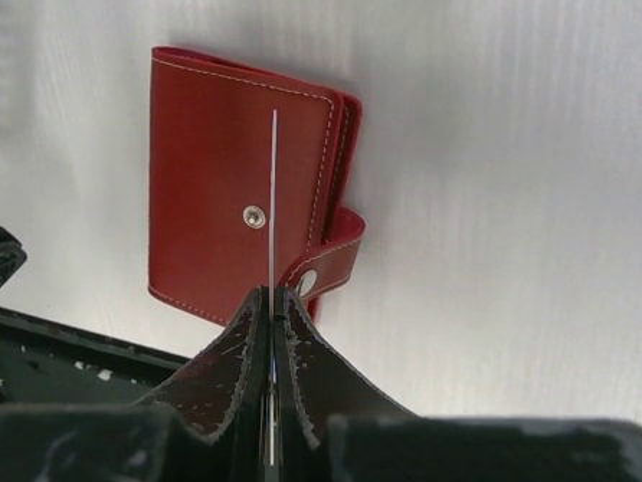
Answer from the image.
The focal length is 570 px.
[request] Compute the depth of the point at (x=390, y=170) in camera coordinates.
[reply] 194 millimeters
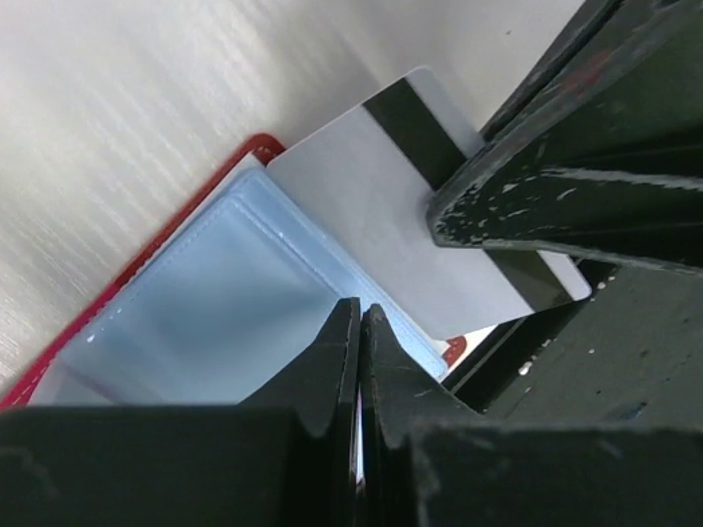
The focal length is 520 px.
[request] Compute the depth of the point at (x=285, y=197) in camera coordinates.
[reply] 147 millimeters
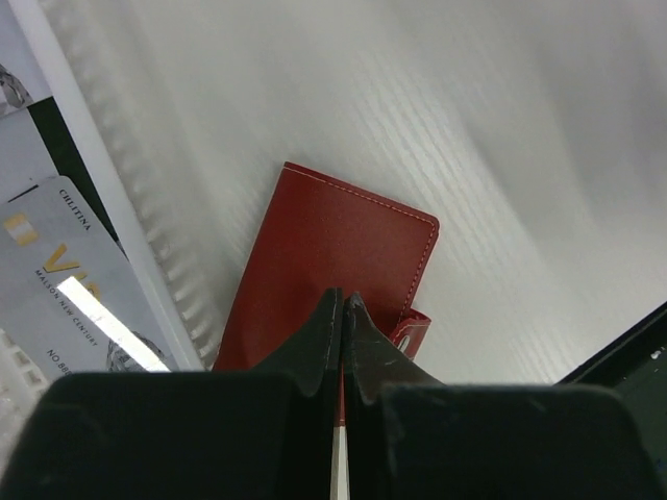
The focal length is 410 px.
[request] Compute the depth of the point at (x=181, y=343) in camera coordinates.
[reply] 181 millimeters
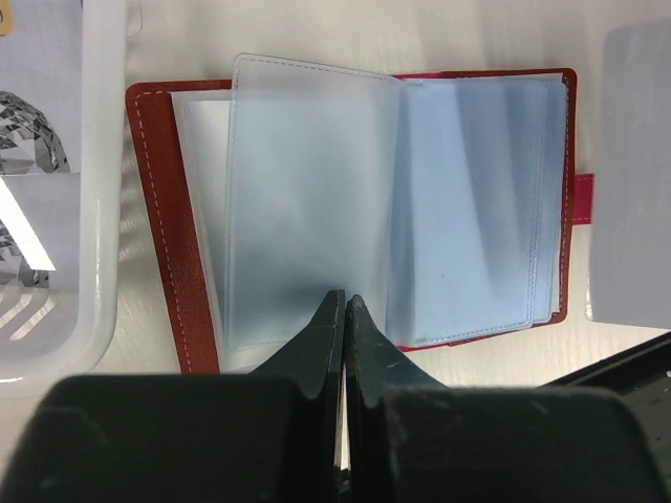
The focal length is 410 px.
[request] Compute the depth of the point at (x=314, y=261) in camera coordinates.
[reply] 143 millimeters
